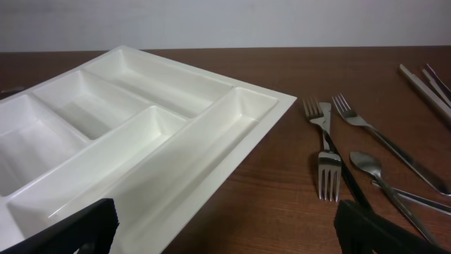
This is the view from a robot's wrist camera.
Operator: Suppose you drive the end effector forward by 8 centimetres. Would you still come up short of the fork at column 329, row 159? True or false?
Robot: true
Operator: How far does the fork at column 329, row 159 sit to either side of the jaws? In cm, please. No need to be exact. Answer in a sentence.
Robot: My estimate is 13 centimetres to the right.
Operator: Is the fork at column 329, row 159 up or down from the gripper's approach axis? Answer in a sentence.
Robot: For pointing at the fork at column 329, row 159, the required vertical shift in gripper coordinates is down.
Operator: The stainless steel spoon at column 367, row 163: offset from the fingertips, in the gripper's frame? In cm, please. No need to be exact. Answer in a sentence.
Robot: You'd move 18 centimetres to the right, 9 centimetres down and 16 centimetres forward.
